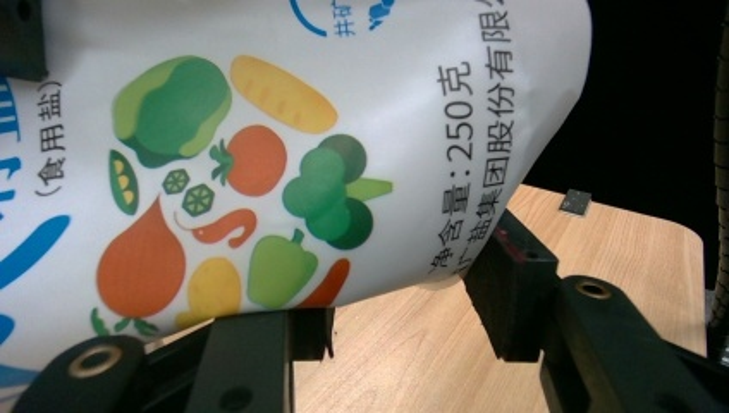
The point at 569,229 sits 31 cm from the camera.
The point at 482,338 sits 22 cm from the camera.
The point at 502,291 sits 7 cm from the camera.
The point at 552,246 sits 29 cm from the camera.
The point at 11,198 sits 6 cm from the camera.
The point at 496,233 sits 8 cm from the camera.
